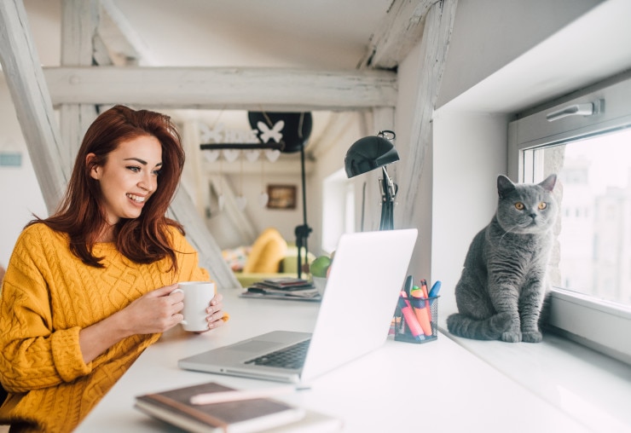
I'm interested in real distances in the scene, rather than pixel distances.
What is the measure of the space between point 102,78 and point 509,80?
1.67 meters

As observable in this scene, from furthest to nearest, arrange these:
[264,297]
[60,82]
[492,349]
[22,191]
[22,191]
[60,82]
[264,297]
[492,349]

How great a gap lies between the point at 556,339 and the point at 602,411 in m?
0.47

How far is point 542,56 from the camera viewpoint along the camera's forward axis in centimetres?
102

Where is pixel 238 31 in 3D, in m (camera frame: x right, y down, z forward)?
(-0.38, -0.91, 2.50)

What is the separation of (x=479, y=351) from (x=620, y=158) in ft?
1.70

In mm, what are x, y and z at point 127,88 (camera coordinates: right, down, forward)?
(-790, -539, 2139)

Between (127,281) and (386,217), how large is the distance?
2.26ft

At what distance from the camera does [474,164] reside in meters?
1.59

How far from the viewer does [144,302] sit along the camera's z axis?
110 centimetres

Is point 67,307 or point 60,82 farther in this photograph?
point 60,82

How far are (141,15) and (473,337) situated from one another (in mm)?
2292

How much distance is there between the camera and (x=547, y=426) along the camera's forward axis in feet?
2.24

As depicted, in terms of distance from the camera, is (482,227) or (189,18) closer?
(482,227)

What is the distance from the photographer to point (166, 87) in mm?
2135

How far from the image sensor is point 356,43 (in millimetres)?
2236

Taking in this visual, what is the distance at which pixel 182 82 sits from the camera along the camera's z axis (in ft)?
7.01

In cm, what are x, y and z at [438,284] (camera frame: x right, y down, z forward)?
(28, 15, 116)

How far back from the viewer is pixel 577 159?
1.27 metres

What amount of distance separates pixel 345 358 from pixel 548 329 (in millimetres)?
680

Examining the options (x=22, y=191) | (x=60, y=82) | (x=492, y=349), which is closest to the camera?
(x=492, y=349)

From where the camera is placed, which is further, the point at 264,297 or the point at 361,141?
the point at 264,297

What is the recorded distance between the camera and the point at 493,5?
1178mm
